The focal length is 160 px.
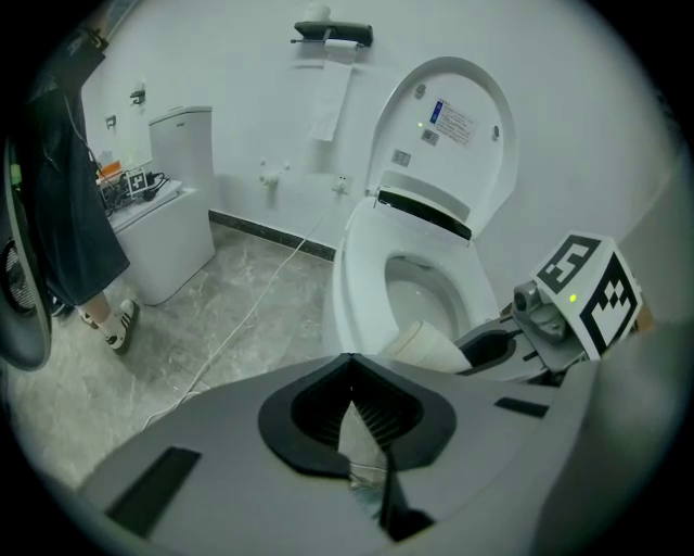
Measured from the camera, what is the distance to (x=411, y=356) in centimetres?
12.4

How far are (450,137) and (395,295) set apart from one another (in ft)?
1.725

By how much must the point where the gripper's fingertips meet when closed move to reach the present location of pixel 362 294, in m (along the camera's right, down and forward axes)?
(0.014, -0.026, 0.125)

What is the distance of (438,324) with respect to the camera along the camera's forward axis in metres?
0.428

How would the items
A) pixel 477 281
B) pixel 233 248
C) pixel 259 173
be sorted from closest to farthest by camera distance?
pixel 477 281 < pixel 259 173 < pixel 233 248

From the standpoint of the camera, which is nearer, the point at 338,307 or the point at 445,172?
the point at 338,307

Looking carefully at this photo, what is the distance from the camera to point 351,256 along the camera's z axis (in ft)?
0.903

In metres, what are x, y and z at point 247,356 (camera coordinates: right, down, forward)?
(-0.347, 0.282, 0.483)

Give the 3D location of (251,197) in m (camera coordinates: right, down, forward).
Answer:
(-0.553, -0.451, 0.805)

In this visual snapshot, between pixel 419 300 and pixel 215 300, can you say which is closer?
pixel 419 300

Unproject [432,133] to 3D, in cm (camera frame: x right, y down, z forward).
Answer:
(24.1, -40.8, 34.7)

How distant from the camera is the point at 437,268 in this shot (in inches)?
15.40

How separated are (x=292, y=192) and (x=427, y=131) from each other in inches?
25.40

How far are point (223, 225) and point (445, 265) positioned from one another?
130.6 cm

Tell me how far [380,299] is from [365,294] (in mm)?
23

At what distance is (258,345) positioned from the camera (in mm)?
522

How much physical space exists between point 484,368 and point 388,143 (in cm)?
52.3

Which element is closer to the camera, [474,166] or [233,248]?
[474,166]

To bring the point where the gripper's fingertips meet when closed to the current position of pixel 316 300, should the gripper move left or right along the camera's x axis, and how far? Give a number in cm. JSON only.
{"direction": "left", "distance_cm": 15.3}

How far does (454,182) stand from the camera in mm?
403

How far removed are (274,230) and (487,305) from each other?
40.22 inches

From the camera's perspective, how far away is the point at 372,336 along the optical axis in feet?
0.646

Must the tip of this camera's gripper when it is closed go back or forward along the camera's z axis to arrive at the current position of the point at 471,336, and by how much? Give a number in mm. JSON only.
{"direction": "forward", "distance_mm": 45}

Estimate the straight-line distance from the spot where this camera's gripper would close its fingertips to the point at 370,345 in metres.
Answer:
0.086

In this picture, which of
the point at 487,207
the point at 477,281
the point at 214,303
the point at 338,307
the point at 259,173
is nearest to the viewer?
the point at 338,307

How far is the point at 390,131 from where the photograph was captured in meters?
0.359

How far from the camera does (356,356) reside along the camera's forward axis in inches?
4.06
